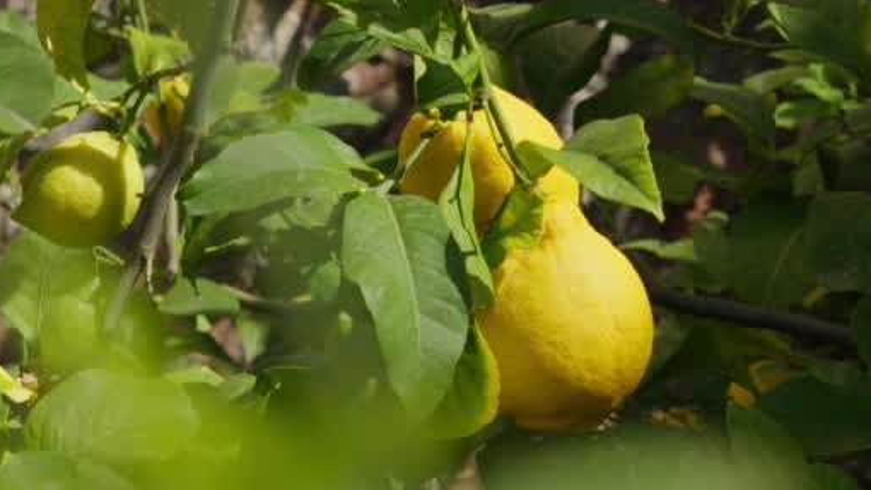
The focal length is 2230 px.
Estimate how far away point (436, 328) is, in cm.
83.3
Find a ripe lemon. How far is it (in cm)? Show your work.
Pixel: (567, 326)
Edges: (562, 431), (571, 207)
Apparent span = sqrt((571 - 562)**2 + (431 - 207)**2) = 224 px
Physical span ~ 9.4 cm
Distance = focal length * physical span / apparent span = 2230 * 9.4 / 224 = 93.6 cm
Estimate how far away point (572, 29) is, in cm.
121.8
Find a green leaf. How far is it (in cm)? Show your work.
Pixel: (407, 292)
Edges: (381, 193), (436, 405)
Apparent span = sqrt((436 - 381)**2 + (405 - 193)**2) = 219 px
Physical span ~ 8.2 cm
Distance = focal length * physical span / apparent span = 2230 * 8.2 / 219 = 83.5 cm
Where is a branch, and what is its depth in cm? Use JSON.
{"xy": [216, 53], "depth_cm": 86.2}
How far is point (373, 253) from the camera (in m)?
0.837
